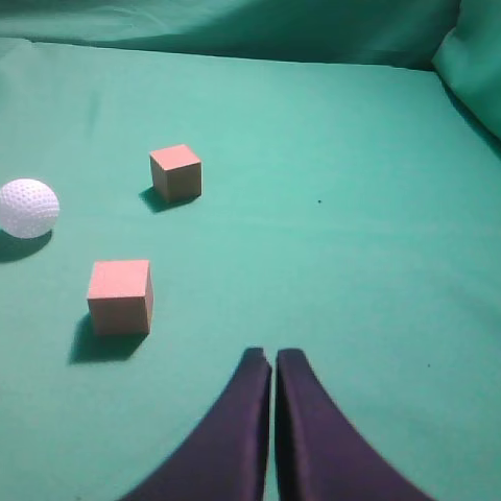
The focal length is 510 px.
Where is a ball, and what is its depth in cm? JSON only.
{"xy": [26, 208], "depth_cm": 32.3}
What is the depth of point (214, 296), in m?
0.30
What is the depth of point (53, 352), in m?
0.27
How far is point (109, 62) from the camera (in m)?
0.59
